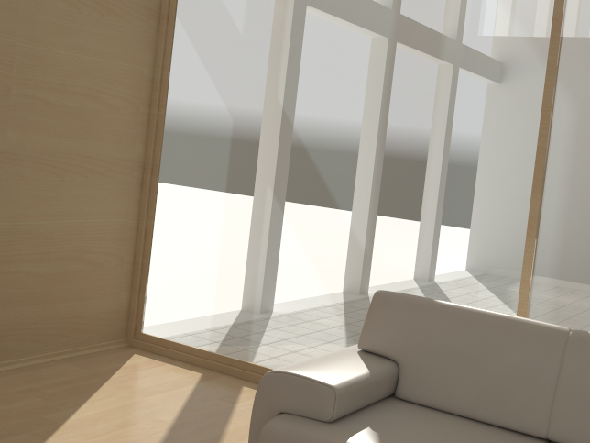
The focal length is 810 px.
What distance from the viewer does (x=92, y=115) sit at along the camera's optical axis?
5.03 meters

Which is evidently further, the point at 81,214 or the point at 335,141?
the point at 81,214

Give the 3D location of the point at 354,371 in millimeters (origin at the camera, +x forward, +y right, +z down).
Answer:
(3285, 238, 598)

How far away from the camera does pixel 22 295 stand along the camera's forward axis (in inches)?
189

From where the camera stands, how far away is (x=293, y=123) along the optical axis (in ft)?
16.0

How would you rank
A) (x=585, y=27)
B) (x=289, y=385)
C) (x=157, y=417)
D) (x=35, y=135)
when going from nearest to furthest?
(x=289, y=385) < (x=585, y=27) < (x=157, y=417) < (x=35, y=135)

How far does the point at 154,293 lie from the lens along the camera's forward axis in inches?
216

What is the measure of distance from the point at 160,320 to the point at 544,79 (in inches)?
115

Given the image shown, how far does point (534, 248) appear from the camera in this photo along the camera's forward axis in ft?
13.3

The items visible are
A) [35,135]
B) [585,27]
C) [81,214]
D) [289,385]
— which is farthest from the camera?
[81,214]

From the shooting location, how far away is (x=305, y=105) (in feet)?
15.8

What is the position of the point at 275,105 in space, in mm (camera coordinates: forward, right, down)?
(4937, -120, -704)

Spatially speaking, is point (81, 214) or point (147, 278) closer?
point (81, 214)

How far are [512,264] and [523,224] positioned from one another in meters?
0.22

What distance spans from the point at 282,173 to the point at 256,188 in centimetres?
21

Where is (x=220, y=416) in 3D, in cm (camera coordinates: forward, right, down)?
(433, -39, 102)

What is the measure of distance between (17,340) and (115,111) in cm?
151

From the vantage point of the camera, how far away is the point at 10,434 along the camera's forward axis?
150 inches

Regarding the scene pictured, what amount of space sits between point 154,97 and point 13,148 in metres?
1.13

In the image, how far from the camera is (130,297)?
555 cm

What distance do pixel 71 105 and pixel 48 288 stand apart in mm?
1097

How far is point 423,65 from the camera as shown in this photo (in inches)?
173
